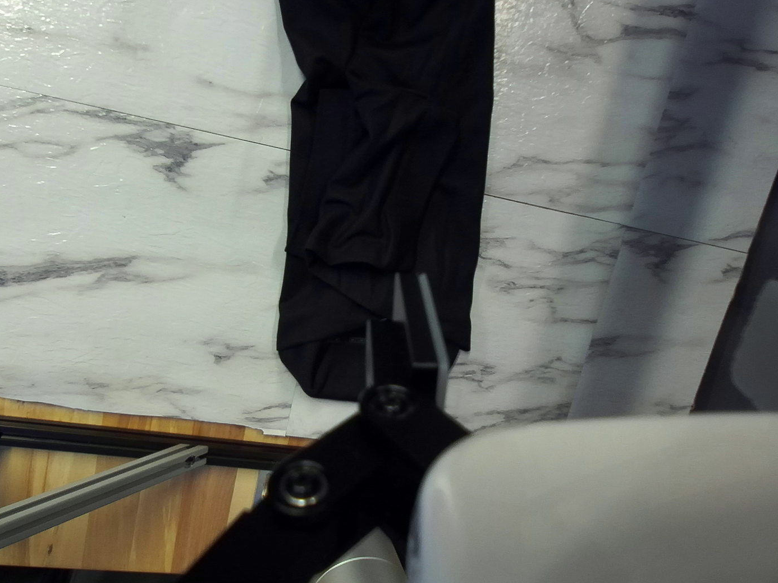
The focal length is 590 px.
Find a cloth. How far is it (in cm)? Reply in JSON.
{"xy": [392, 37], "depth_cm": 48.3}
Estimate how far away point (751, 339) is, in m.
0.147
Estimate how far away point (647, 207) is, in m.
0.613
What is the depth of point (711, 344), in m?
0.669
